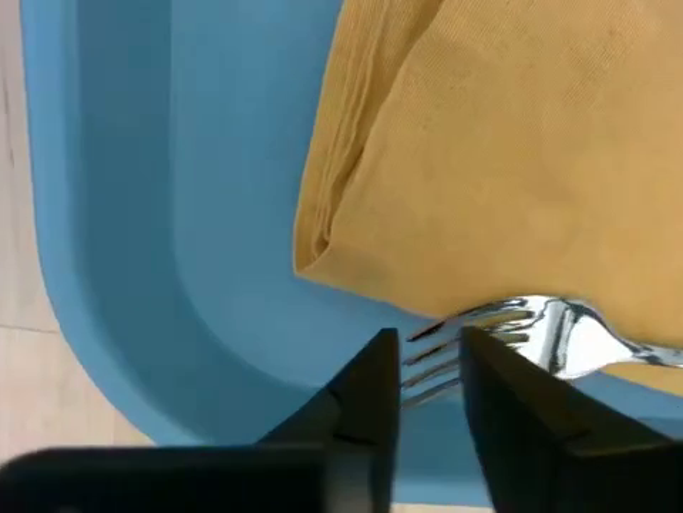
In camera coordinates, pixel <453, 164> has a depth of 10.1cm.
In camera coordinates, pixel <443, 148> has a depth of 9.9cm.
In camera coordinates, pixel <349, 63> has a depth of 9.6cm.
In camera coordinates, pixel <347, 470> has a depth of 4.5cm.
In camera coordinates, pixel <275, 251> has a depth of 12.0cm.
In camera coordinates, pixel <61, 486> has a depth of 3.9cm.
